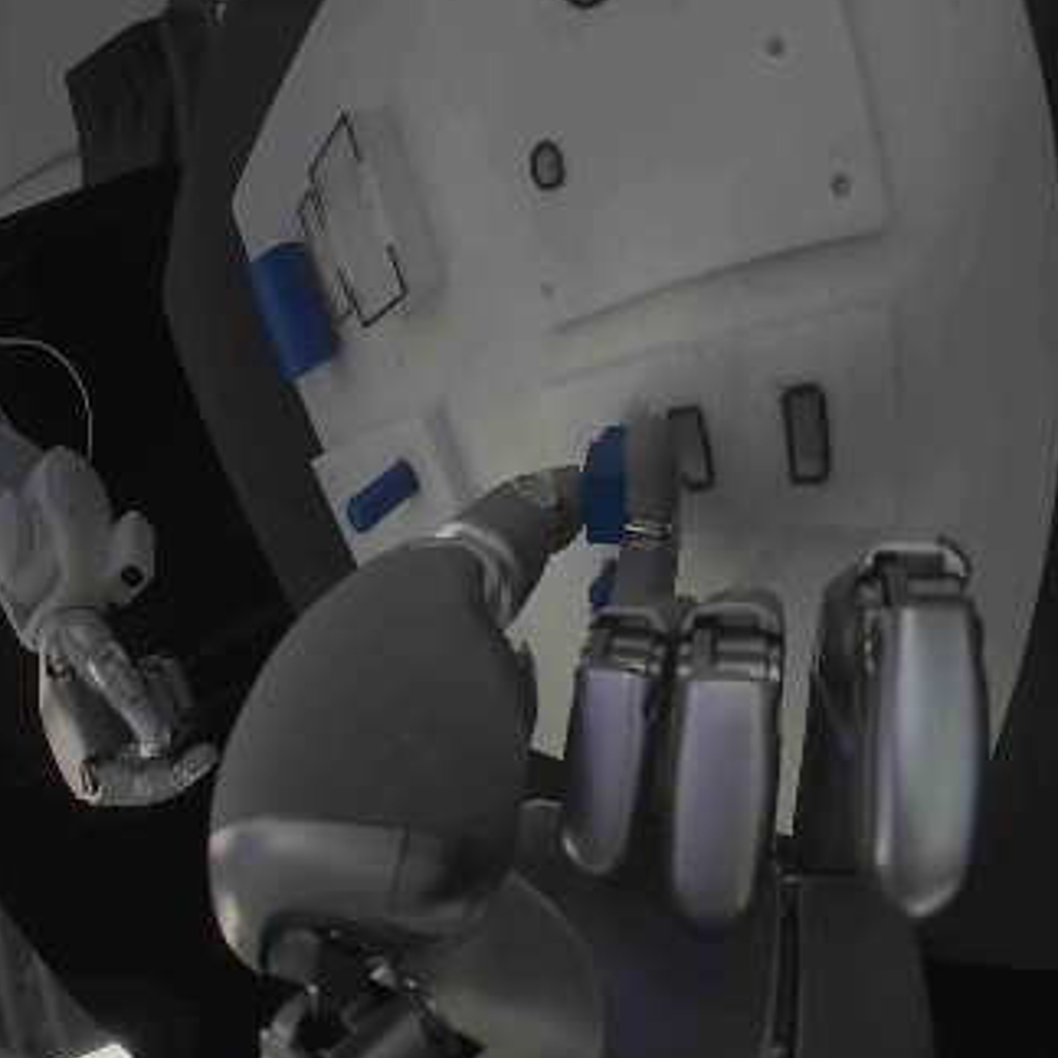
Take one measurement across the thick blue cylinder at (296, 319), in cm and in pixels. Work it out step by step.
Actual size: about 6.0 cm
Edges: (269, 250), (315, 365)
Apparent size = sqrt((315 - 269)^2 + (365 - 250)^2) = 124 px
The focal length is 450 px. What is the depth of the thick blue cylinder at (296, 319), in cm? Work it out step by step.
Distance = focal length * actual size / apparent size = 450 * 6.0 / 124 = 21.8 cm
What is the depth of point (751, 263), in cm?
10.6
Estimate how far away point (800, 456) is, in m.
0.116
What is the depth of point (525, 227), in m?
0.133
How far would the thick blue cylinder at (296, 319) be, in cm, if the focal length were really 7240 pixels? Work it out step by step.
Distance = focal length * actual size / apparent size = 7240 * 6.0 / 124 = 350.3 cm
